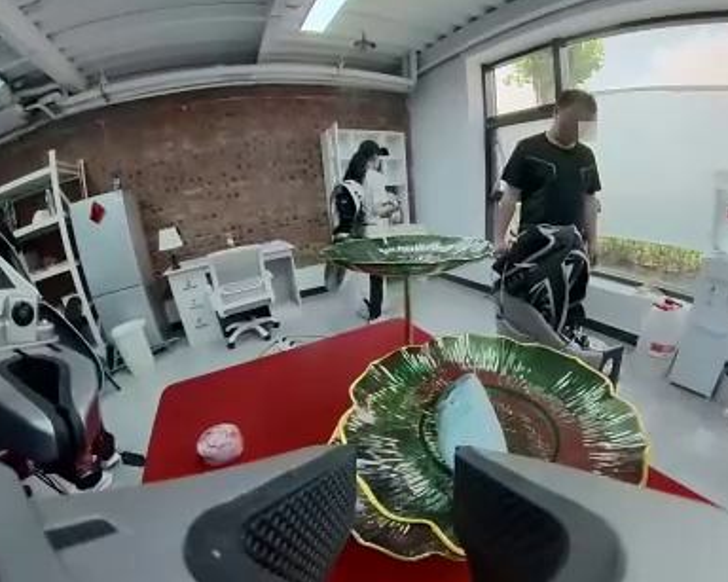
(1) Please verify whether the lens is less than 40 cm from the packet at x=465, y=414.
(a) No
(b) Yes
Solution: b
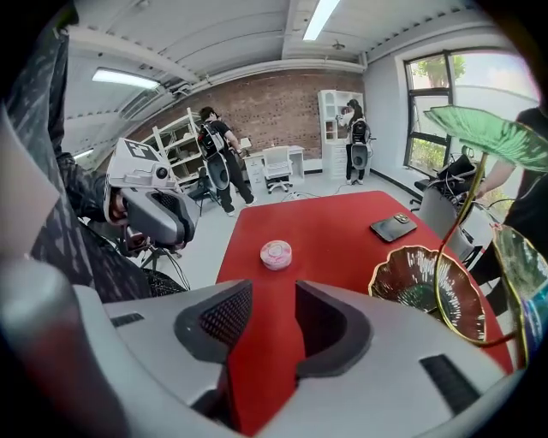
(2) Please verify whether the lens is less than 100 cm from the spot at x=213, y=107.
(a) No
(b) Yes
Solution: a
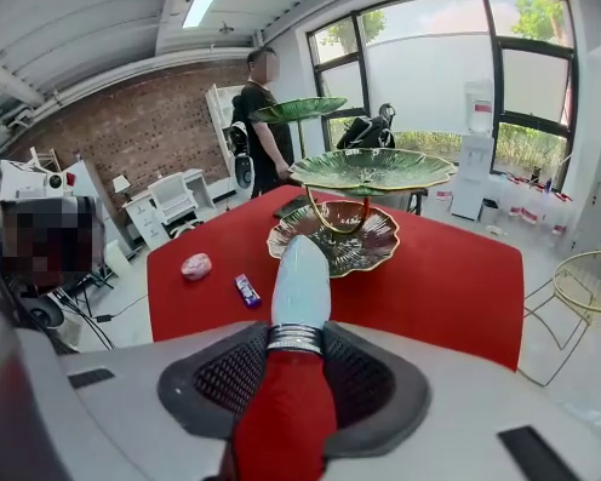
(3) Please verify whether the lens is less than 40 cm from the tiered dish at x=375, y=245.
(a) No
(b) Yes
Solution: b
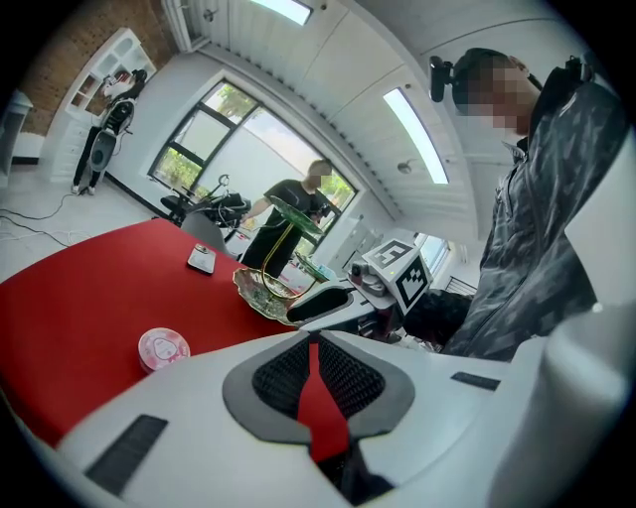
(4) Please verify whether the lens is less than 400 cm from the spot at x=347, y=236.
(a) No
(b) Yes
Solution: b
